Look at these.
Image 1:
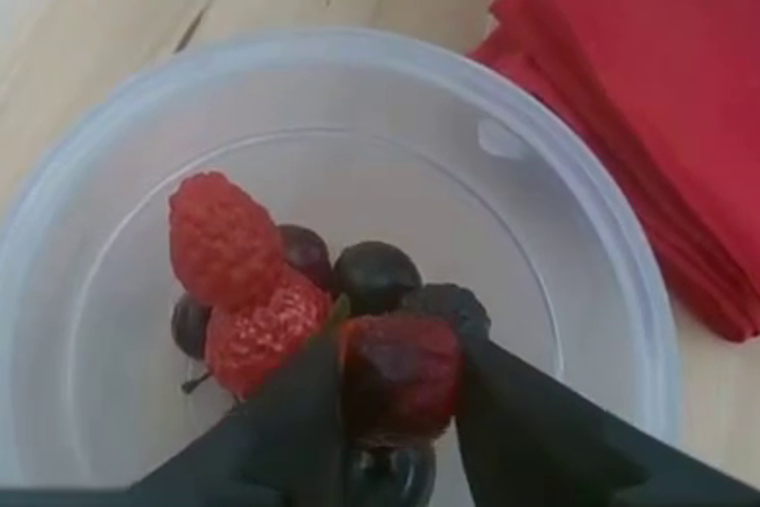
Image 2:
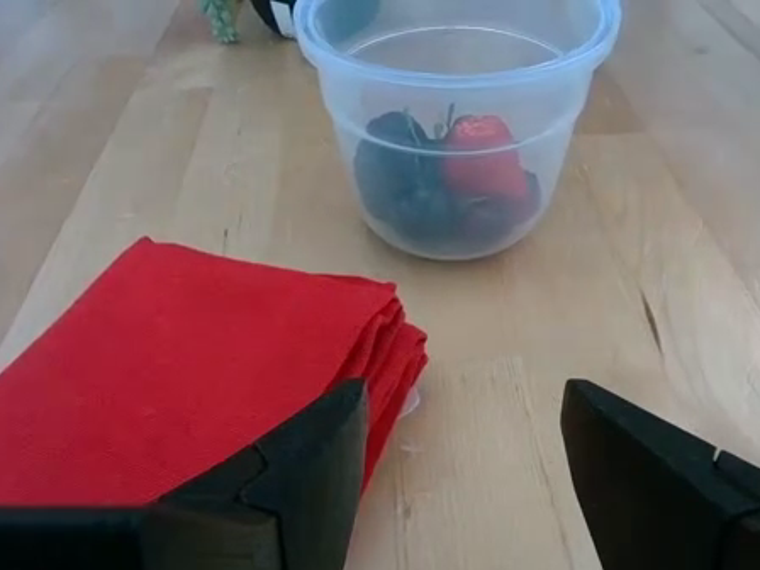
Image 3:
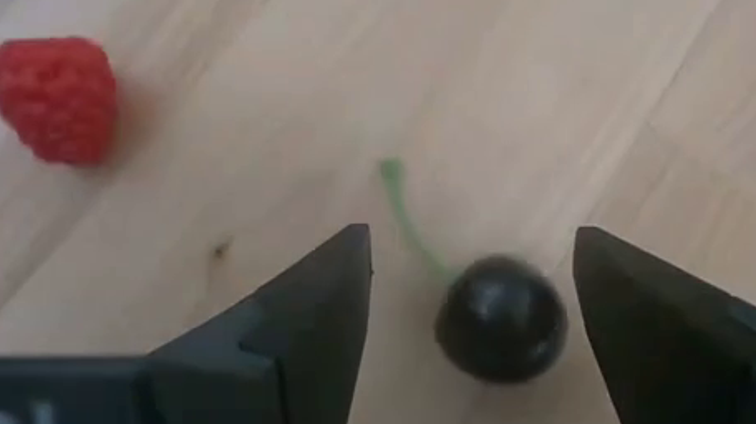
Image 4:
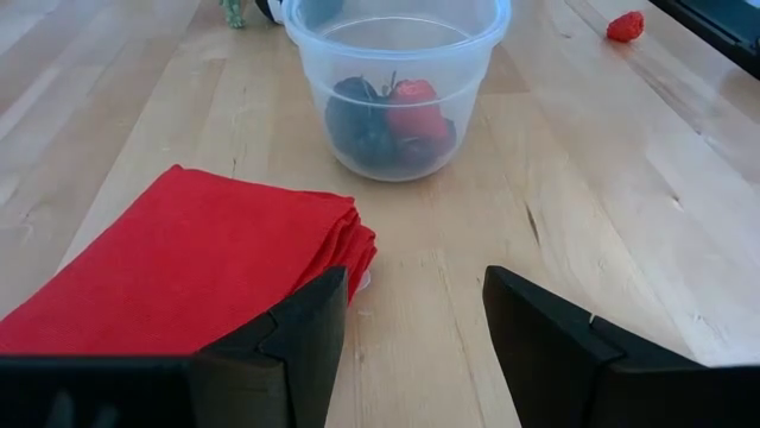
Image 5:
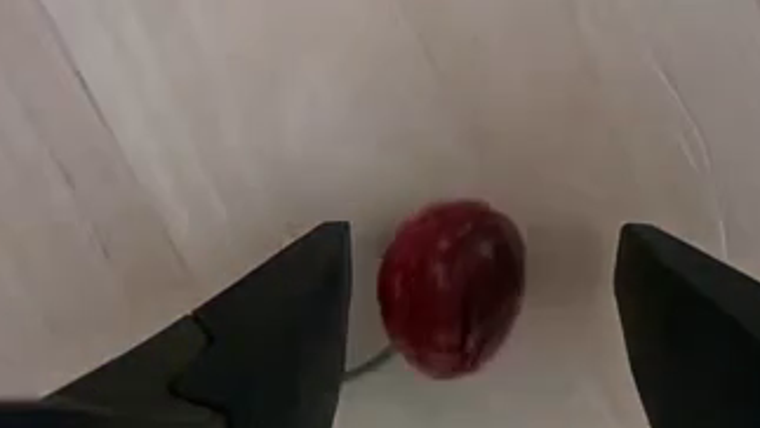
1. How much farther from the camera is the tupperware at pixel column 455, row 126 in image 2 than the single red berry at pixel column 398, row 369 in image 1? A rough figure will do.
73mm
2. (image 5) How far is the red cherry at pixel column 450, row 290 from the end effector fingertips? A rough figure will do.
16mm
